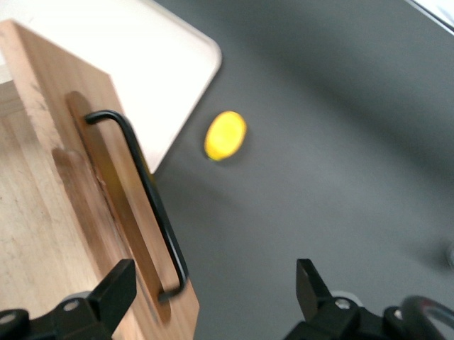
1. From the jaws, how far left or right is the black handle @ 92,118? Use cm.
Roughly 9.7 cm left.
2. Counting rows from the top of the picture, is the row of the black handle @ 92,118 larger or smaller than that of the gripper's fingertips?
The row number is smaller for the black handle @ 92,118.
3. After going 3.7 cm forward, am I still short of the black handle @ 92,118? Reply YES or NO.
YES
